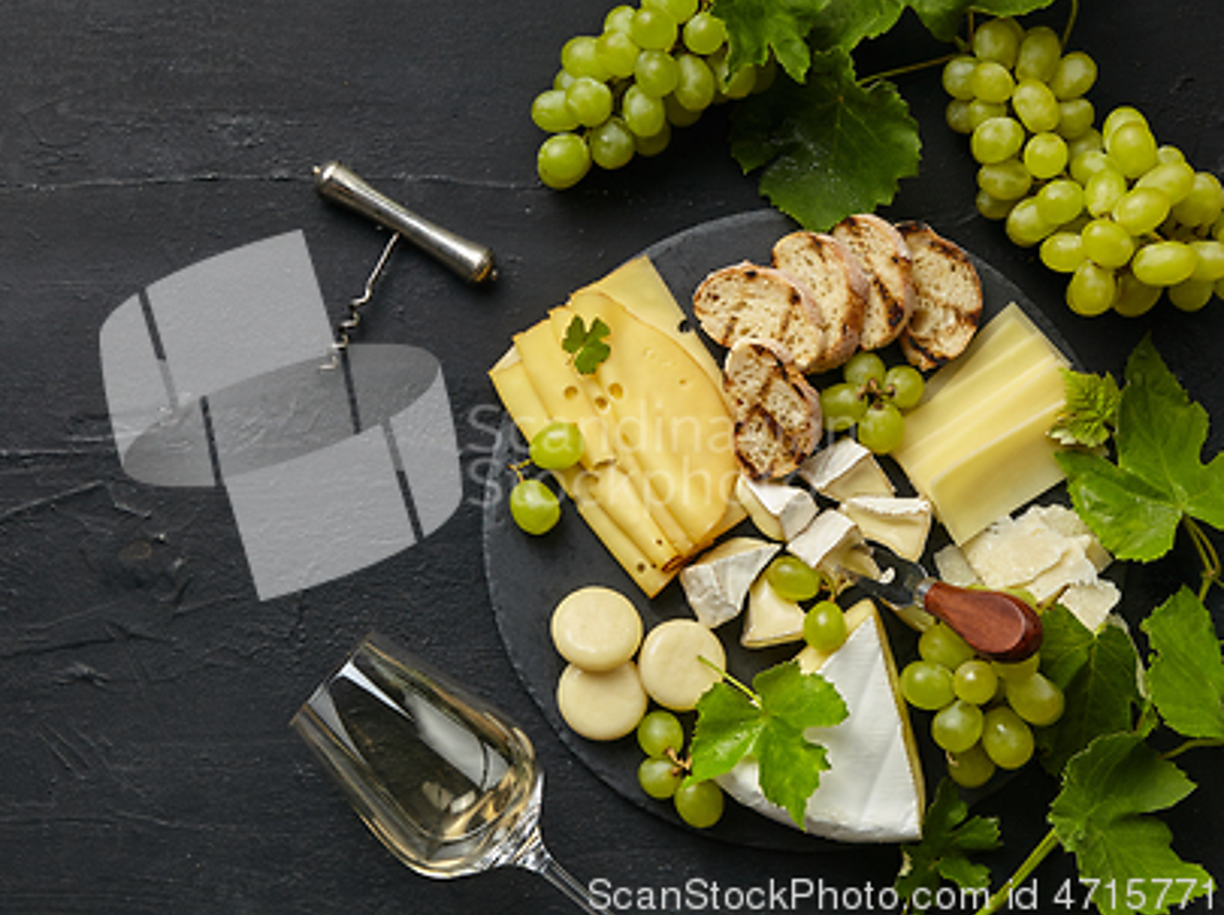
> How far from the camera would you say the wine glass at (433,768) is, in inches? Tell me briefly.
Somewhere near 25.8 inches.
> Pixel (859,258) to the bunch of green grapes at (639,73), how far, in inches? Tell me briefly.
roughly 5.9 inches
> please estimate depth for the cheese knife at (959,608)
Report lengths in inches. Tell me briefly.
Estimated at 27.3 inches.
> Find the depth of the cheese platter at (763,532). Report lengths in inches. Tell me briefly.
The camera is 29.8 inches from the cheese platter at (763,532).
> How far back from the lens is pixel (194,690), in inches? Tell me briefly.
Its depth is about 30.2 inches.
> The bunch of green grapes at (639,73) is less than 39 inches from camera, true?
yes
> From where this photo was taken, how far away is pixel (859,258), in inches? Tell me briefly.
About 29.5 inches from the camera.
